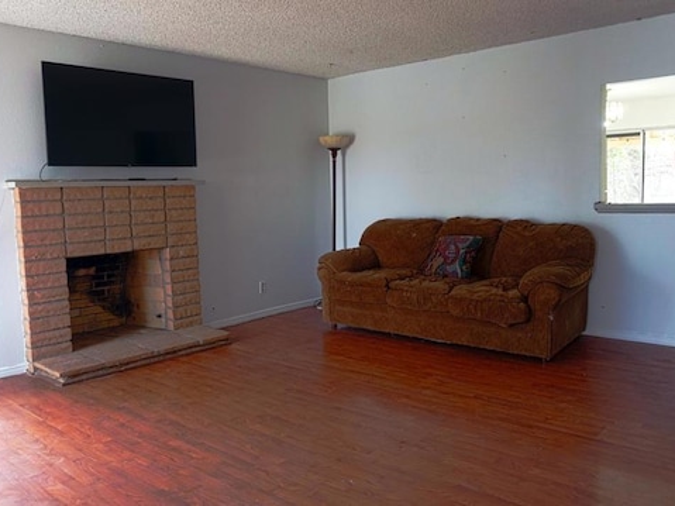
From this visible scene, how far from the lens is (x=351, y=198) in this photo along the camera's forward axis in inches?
243

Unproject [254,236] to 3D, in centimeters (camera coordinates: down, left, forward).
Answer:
(-16, 77, 557)

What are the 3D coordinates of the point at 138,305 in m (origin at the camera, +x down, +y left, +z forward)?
(0.44, 1.66, 5.01)

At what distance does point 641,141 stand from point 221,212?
5.28 m

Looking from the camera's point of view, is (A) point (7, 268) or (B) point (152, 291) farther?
(B) point (152, 291)

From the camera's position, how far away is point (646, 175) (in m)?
7.38

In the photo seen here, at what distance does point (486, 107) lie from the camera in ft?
16.7

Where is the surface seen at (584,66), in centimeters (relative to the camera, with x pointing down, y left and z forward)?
(-141, -187, 453)

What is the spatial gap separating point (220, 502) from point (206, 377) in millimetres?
1628

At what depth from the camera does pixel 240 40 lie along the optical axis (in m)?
4.47

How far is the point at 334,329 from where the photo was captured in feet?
16.8

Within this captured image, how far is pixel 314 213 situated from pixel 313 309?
100 cm

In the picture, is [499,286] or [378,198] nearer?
[499,286]

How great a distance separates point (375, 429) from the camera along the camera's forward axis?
117 inches

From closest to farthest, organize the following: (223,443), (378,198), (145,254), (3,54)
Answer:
(223,443), (3,54), (145,254), (378,198)

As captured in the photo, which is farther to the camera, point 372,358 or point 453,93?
point 453,93

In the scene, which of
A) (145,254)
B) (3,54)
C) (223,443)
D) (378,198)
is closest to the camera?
(223,443)

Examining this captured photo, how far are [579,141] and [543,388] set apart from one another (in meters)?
2.09

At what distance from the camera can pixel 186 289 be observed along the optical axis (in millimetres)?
4859

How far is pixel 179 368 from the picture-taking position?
4081 millimetres

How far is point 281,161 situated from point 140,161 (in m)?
1.57

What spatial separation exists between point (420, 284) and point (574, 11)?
2122mm

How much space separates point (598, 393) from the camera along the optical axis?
3.37 metres
